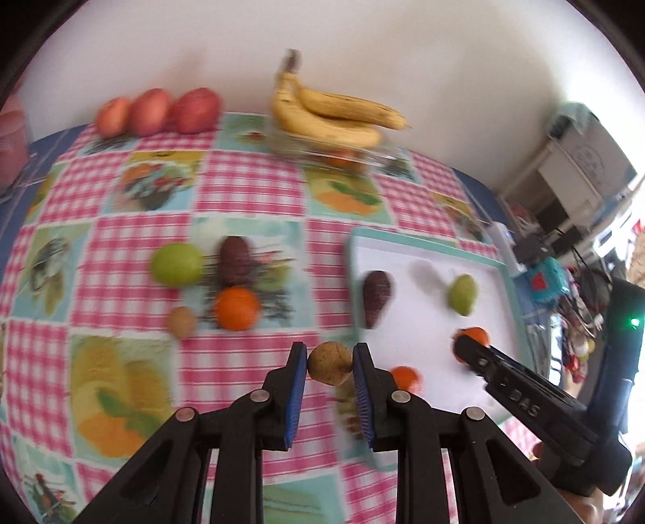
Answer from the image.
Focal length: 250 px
1. Left or right: which direction should I push the small tan round fruit at (182, 321) to close its gap with the photo's centre line?
A: right B: left
A
2. If a person has spotted the big dark wrinkled fruit at (377, 284), is looking rightward in the picture the right advice for finding the small tan round fruit at (182, 321)?
A: yes B: no
B
3. To widen the gap between the green fruit at (175, 264) and the big dark wrinkled fruit at (377, 284) by nudging only the big dark wrinkled fruit at (377, 284), which side of the big dark wrinkled fruit at (377, 284) do you touch, left or right, in the camera's view?
A: right B: left
B
